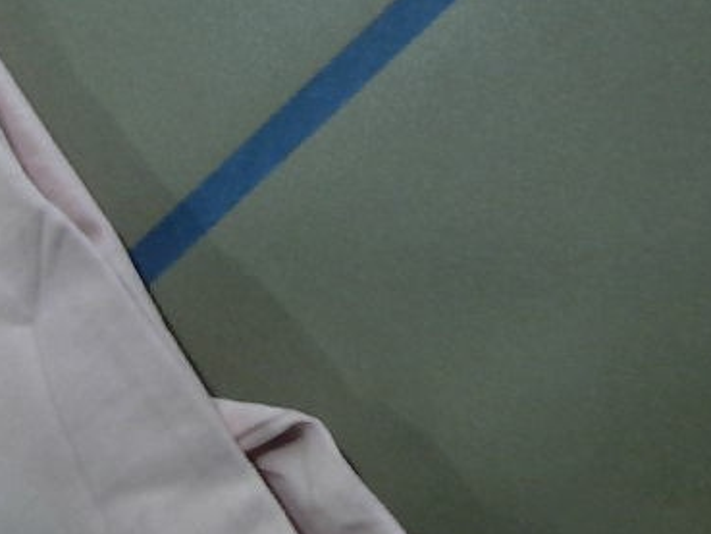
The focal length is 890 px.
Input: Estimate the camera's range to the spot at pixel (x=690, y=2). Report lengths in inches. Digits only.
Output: 7.0
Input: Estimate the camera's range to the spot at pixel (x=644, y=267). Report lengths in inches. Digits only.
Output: 6.8
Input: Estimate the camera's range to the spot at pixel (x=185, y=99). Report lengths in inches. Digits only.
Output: 8.2
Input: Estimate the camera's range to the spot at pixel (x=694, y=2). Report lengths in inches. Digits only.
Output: 7.0
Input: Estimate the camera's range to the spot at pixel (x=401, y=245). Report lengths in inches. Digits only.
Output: 7.4
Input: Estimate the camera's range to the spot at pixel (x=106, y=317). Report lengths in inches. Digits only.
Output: 7.8
